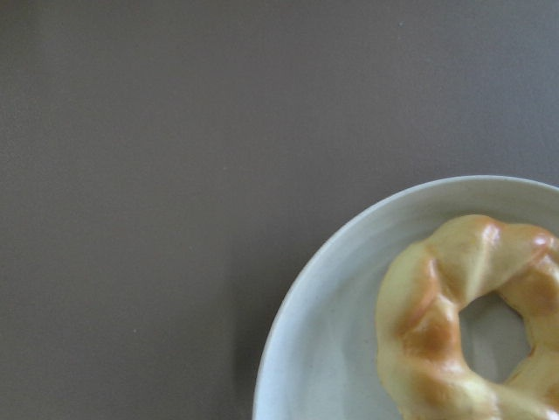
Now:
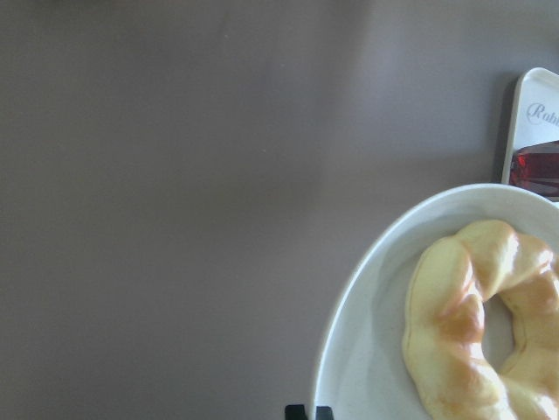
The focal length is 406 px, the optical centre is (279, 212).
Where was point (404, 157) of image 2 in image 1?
out of view
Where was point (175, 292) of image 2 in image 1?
out of view
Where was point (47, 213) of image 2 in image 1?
[545, 151]
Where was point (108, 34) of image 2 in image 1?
out of view
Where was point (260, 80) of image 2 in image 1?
out of view
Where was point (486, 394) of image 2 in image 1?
moved
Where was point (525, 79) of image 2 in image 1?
out of view
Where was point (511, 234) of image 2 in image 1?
moved
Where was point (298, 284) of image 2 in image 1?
out of view
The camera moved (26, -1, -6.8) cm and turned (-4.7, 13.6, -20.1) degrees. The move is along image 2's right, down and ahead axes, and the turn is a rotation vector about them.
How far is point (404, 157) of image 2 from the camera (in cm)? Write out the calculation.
Same point in image 1: out of view, so can't triangulate
Estimated depth ≈ 41.2 cm
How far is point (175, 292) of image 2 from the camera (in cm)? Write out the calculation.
Same point in image 1: out of view, so can't triangulate
Estimated depth ≈ 32.9 cm
